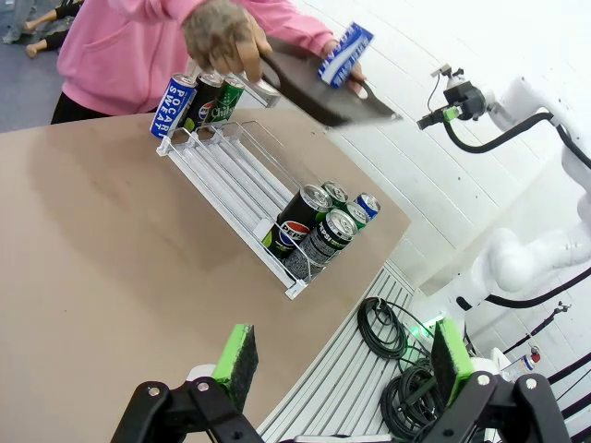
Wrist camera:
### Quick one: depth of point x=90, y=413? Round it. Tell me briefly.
Its depth is about 26 cm.

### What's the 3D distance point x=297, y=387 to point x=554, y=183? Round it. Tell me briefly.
Somewhere around 174 cm.

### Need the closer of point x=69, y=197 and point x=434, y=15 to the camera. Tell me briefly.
The nearer one is point x=69, y=197.

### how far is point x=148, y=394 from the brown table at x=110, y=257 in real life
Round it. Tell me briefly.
About 37 cm apart.

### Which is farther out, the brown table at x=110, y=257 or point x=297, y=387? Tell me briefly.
Point x=297, y=387 is more distant.

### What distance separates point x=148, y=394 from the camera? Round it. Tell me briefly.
It's 9 cm away.

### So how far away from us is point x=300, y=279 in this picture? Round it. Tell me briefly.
Roughly 55 cm.

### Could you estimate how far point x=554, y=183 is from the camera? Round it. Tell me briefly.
144 cm.

